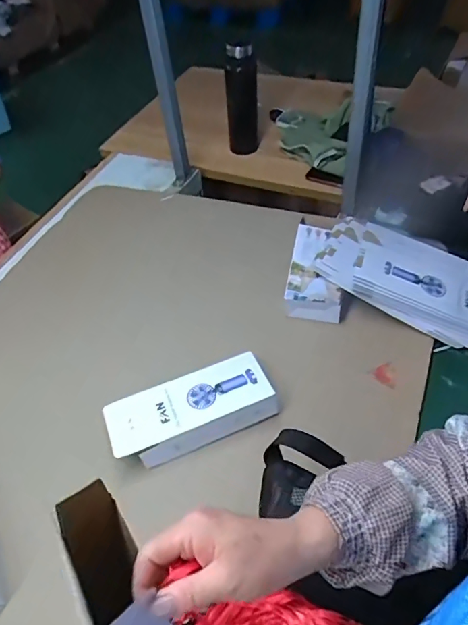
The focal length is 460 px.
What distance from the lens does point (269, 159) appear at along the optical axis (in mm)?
1248

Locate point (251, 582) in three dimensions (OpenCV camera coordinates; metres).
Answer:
(0.012, 0.179, 0.297)

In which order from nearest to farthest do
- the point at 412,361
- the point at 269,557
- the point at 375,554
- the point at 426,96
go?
the point at 269,557
the point at 375,554
the point at 412,361
the point at 426,96

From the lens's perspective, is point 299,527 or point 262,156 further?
point 262,156

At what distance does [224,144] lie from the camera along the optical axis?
131.0 cm

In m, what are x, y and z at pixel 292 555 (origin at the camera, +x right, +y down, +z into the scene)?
(0.040, 0.166, 0.308)

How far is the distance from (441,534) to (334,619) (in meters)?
0.229

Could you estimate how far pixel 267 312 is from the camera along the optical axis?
2.986 feet

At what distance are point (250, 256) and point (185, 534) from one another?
89.8 cm

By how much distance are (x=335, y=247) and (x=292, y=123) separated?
65.9 centimetres

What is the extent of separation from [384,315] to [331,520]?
54.6 centimetres

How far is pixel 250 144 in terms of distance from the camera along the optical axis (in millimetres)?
1285

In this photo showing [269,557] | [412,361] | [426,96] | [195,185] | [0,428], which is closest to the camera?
[269,557]

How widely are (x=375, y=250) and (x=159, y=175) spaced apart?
0.641 meters

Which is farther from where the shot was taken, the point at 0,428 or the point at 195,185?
the point at 195,185

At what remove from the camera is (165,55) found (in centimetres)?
98.4

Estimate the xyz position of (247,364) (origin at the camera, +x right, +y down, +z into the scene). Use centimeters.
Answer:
(2.2, 8.3, 74.0)

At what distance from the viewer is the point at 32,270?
3.460 ft

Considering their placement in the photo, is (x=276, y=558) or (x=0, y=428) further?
(x=0, y=428)

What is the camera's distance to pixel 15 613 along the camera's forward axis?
23.04 inches

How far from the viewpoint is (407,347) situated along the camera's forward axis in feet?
2.620

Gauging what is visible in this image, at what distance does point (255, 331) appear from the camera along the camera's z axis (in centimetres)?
92.5

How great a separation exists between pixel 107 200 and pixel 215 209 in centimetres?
28.2
